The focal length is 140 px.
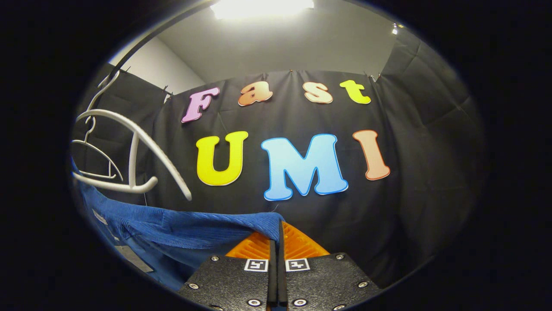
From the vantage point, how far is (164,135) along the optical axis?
2.403 feet

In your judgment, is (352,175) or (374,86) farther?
(374,86)

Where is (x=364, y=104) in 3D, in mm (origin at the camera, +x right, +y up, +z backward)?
(548, 380, -674)

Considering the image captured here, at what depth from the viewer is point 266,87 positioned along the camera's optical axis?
2.619 feet

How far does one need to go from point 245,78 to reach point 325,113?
0.681 metres

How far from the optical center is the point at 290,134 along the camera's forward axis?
0.654 m

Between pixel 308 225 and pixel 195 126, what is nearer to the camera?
pixel 308 225

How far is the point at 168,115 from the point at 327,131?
1152 millimetres

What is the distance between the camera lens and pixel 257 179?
594 mm

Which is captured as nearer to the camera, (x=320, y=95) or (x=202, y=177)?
(x=202, y=177)

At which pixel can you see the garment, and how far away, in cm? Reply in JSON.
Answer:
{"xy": [181, 229], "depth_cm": 12.7}

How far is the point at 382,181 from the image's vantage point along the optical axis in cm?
51.8

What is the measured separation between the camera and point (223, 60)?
4.791ft

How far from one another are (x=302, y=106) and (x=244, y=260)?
77.4 centimetres

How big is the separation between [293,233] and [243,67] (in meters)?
2.462

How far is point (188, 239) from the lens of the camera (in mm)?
123

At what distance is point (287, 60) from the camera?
5.373ft

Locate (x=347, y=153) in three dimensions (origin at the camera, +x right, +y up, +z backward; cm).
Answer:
(32.8, 2.5, -58.0)
